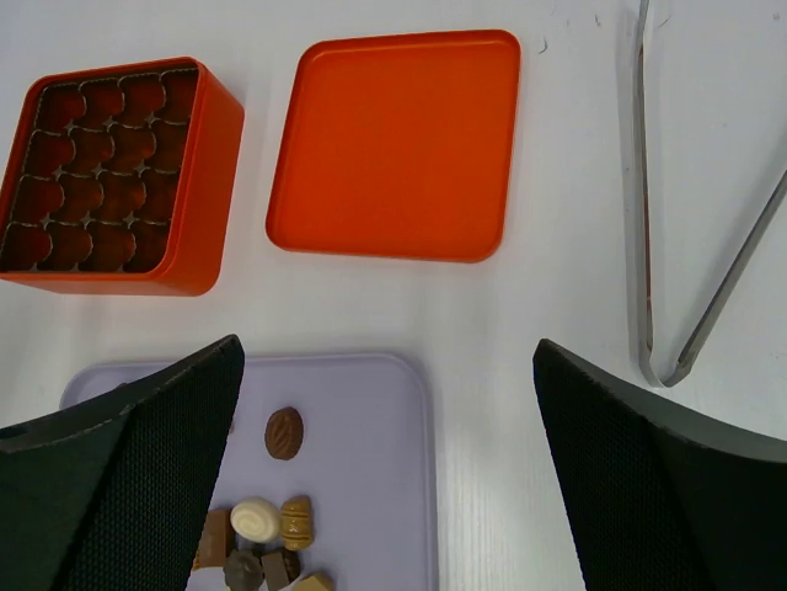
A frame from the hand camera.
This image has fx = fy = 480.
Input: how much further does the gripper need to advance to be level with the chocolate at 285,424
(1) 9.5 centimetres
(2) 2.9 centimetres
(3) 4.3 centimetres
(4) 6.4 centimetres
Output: 4
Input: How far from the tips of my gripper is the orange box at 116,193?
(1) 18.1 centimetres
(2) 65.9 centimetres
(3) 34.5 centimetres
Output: 3
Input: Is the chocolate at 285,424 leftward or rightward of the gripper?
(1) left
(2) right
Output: 1
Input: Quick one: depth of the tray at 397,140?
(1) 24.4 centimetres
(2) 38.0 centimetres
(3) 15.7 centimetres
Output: 2
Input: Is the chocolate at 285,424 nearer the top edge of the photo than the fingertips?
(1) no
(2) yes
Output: 1
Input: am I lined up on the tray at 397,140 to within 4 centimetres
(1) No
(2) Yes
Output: 1
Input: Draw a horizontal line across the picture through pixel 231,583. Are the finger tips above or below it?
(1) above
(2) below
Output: 1
